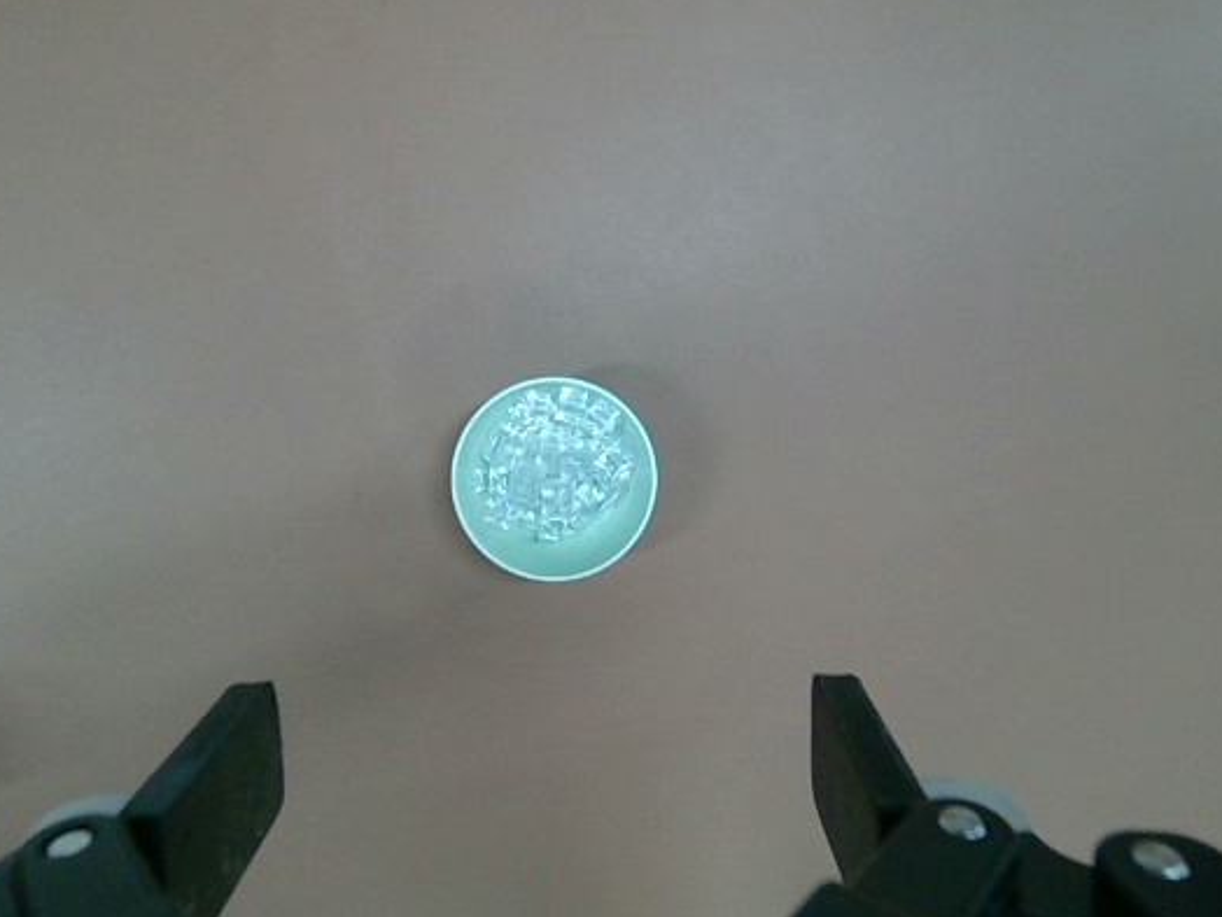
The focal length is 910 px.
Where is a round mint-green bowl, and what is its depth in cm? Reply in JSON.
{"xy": [605, 542], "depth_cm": 60.2}
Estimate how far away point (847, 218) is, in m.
0.641
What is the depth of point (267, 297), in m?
0.634
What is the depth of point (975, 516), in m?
0.651
